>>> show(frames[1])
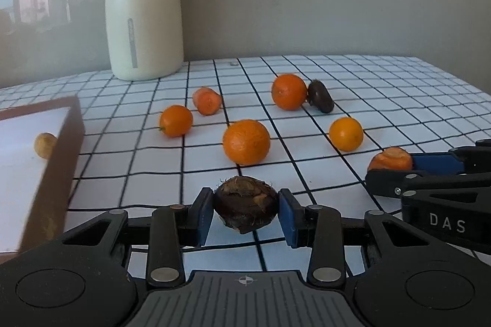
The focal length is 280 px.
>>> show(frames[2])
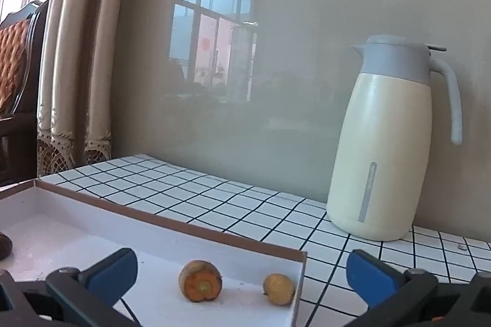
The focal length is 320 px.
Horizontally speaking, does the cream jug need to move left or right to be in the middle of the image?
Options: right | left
left
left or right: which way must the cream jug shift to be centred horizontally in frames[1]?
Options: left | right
right
